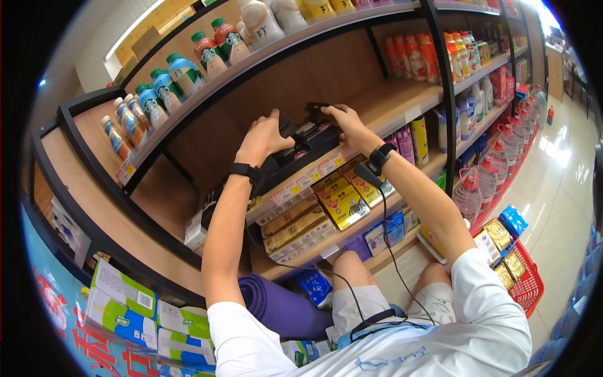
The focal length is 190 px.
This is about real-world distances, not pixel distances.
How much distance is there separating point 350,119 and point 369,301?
60.5cm

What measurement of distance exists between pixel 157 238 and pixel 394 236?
0.975 m

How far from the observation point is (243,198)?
13.59 inches

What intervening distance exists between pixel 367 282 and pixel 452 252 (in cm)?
49.8

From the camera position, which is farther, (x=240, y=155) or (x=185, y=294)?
(x=185, y=294)

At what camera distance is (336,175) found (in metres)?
0.854

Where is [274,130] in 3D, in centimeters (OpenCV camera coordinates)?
(-9.1, -13.0, 41.4)

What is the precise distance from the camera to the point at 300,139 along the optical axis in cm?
54.9

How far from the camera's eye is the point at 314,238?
2.323ft

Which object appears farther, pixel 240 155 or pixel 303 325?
pixel 303 325

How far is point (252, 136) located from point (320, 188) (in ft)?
1.654

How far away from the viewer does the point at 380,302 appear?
604mm

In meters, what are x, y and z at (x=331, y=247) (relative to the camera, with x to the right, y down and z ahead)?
(0.062, 0.222, 0.711)

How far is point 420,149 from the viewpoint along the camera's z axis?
70.6 centimetres

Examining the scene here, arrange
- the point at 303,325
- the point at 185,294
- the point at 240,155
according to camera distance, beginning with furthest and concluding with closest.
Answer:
the point at 303,325, the point at 185,294, the point at 240,155

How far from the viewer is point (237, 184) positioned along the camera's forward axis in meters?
0.343

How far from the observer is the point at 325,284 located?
2.499 feet

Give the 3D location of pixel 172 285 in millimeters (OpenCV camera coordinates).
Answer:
(-432, 294, 413)

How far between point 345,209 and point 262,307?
1.511ft

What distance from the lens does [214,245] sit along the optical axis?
288 millimetres

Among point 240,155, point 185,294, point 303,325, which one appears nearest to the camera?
point 240,155

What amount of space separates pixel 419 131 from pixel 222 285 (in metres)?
0.780
